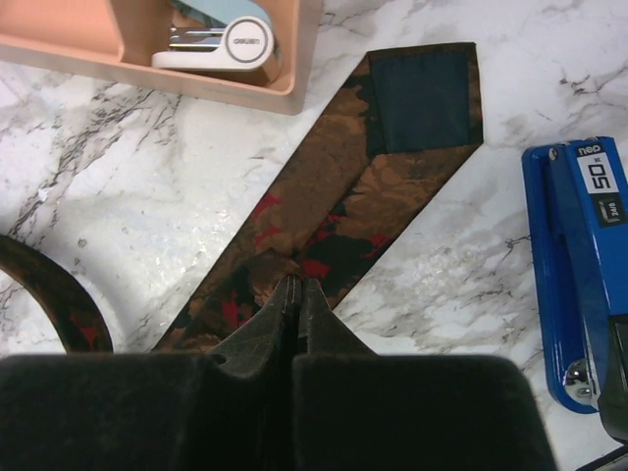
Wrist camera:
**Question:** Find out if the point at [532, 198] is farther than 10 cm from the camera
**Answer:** yep

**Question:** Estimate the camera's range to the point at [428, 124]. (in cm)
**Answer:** That's 21.2 cm.

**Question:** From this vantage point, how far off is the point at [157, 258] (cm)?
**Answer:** That's 23.0 cm.

